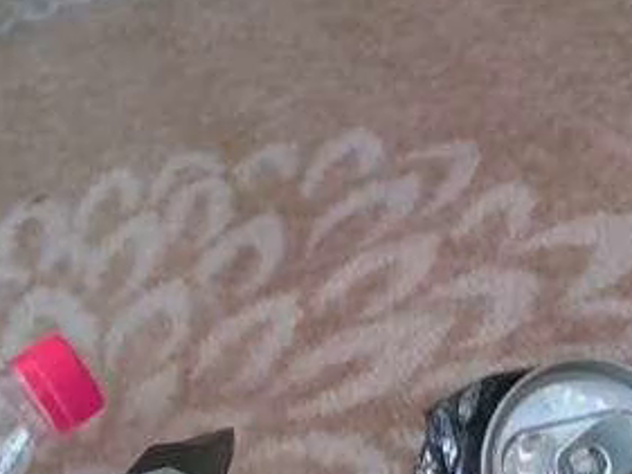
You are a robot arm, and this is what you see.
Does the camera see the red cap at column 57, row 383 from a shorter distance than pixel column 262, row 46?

yes

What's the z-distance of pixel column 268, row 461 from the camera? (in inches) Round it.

It's about 12 in away.

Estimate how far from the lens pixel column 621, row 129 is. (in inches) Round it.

Approximately 15 in.

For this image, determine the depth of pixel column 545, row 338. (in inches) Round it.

I'd estimate 12 in.

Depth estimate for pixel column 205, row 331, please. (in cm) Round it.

36 cm.

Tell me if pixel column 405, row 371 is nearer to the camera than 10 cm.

no

